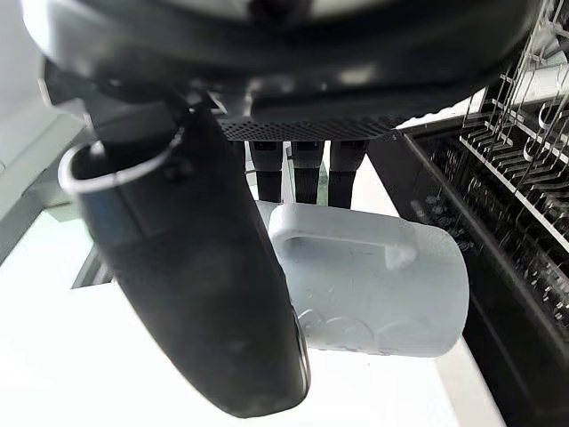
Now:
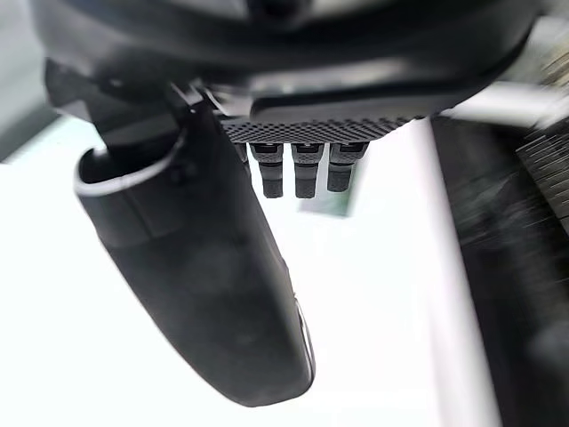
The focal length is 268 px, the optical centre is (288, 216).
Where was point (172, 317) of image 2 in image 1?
on the gripper
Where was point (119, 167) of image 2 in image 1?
on the gripper
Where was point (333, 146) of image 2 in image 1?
on the gripper
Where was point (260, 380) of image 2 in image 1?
on the gripper
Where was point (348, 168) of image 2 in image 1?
on the gripper
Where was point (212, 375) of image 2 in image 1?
on the gripper
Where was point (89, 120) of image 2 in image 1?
on the gripper
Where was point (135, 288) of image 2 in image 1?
on the gripper
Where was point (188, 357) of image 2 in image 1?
on the gripper
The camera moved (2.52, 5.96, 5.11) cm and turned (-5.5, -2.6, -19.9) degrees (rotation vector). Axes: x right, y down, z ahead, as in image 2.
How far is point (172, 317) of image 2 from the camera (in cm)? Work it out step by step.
Same point in image 1: it moves with the camera, so can't triangulate
Depth ≈ 6.2 cm
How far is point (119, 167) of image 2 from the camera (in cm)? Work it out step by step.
Same point in image 1: it moves with the camera, so can't triangulate
Depth ≈ 5.3 cm
